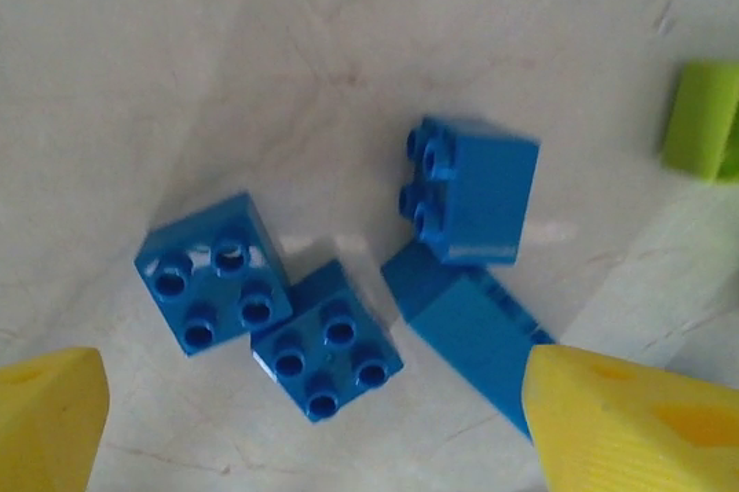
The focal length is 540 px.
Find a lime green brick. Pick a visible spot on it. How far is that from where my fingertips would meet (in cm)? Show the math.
Where the fingertips would meet: at (314, 375), depth: about 9.3 cm
Lime green brick: at (710, 142), depth: about 14.1 cm
Forward = object depth - fingertip depth = 14.1 - 9.3 = 4.8 cm
Right of the fingertips: about 10.5 cm
Down from the fingertips: about -4.3 cm
Straight-line distance = sqrt(forward^2 + right^2 + down^2) = sqrt(4.8^2 + 10.5^2 + (-4.3)^2) = 12.3 cm
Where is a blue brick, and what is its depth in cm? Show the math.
Position in the image: (212, 272)
Edge pixels: (187, 216), (238, 335)
Size in pixels = sqrt((238 - 187)^2 + (335 - 216)^2) = 129 px
True size: about 3.4 cm
Distance from the camera = focal length * true size / size in pixels = 540 * 3.4 / 129 = 14.2 cm
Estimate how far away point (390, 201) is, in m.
0.157
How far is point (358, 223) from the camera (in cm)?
15.8
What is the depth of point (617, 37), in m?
0.151
